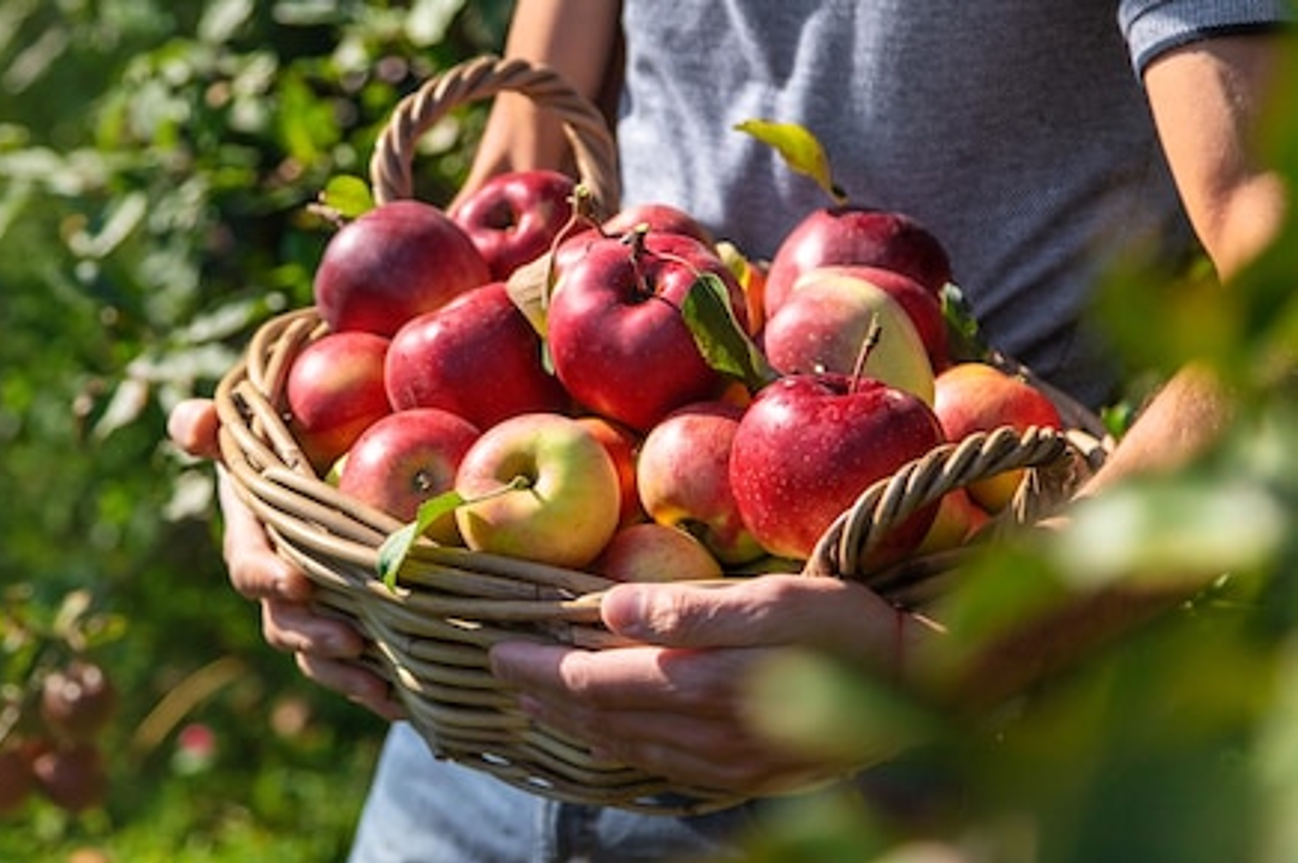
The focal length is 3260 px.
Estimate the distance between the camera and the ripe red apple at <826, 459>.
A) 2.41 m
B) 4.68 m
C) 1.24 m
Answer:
C)
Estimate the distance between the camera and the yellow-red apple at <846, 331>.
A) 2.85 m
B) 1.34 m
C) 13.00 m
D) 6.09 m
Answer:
B)
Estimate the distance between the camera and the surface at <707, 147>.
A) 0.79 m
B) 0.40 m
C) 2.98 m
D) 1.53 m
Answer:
D)
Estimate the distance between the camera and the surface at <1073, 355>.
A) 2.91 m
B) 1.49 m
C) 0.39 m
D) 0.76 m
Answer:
B)
